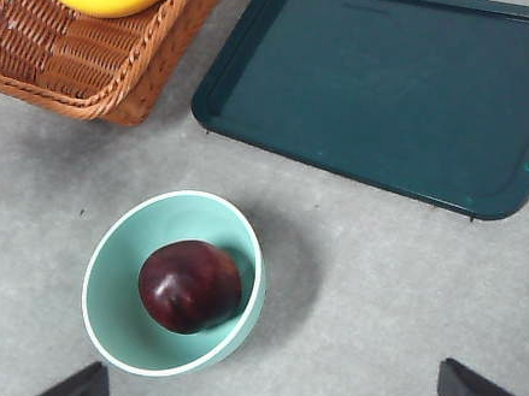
<question>Were the photo reflected across its horizontal midline, where would the dark green tray at pixel x=430, y=98 end up, left or right?</question>
<answer>Right</answer>
<question>Suppose the plum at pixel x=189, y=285 was the goal and the gripper had been traveling to the left as the camera sees it. Has it overshot or stopped short?</question>
<answer>Stopped short</answer>
<question>Suppose the picture is shown in a mirror. Does the dark green tray at pixel x=430, y=98 then appear on the left?</question>
<answer>Yes</answer>
